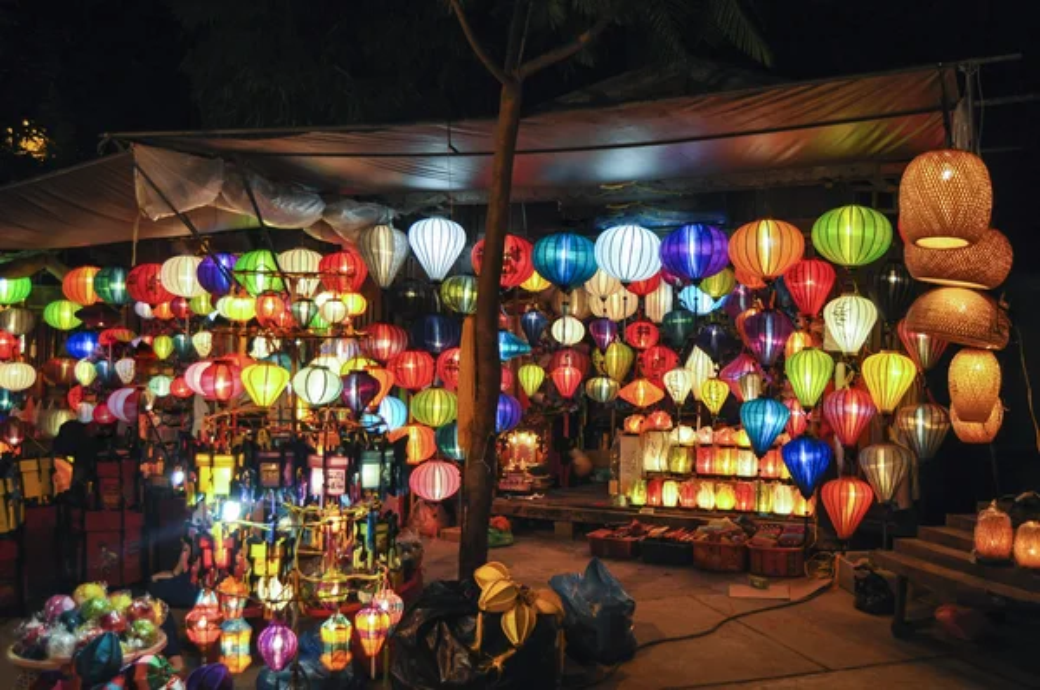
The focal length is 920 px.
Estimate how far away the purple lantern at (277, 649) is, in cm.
648.8
